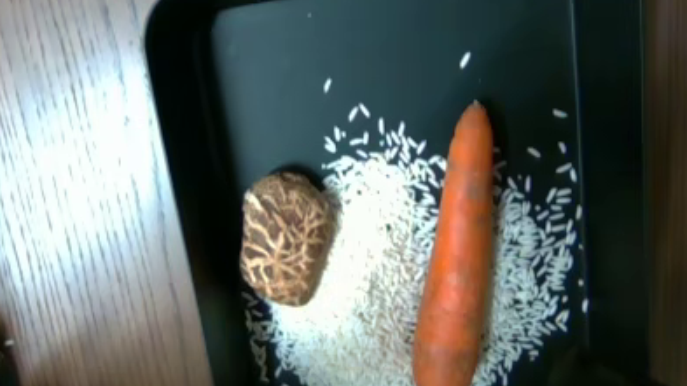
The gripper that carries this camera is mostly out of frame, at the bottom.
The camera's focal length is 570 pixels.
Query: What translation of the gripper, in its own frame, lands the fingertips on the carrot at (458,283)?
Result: right 7.6 cm; down 7.7 cm; forward 13.1 cm
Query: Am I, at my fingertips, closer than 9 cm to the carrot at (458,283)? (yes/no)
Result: no
